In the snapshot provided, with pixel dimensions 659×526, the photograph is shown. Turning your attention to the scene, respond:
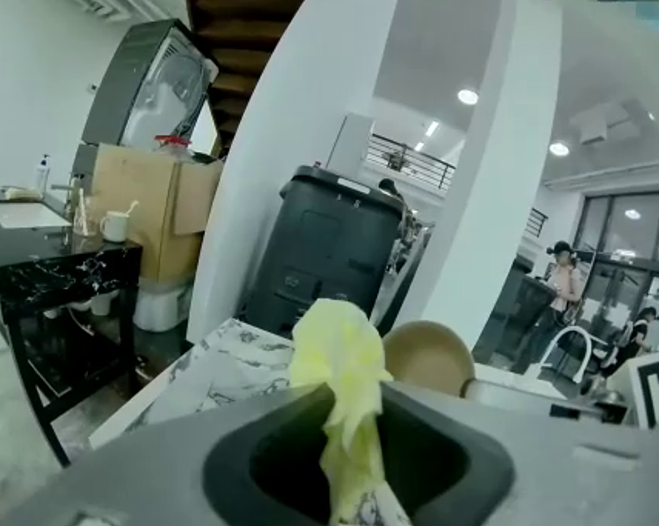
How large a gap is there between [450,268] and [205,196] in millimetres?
904

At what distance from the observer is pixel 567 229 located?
167.05 inches

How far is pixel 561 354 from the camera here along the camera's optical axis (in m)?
2.38

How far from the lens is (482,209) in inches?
22.09

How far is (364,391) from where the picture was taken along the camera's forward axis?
0.281 feet

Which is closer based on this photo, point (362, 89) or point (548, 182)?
point (362, 89)

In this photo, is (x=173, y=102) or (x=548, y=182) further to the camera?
(x=548, y=182)

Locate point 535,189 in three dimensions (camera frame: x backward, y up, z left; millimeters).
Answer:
(-527, 229, -605)

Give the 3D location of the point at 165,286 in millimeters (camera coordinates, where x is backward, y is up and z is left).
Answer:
(-1090, -115, 852)

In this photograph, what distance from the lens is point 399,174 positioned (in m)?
4.99

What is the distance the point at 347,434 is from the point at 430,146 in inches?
247.44

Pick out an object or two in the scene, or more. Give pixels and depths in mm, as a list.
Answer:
- bowl (430, 359): 206 mm

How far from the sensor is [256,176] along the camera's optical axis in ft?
3.20

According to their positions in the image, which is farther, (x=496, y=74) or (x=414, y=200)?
(x=414, y=200)

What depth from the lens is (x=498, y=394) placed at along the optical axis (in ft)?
0.40

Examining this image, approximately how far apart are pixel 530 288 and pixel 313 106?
1.78 m

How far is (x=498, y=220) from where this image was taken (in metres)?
0.56

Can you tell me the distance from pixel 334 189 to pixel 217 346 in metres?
0.69
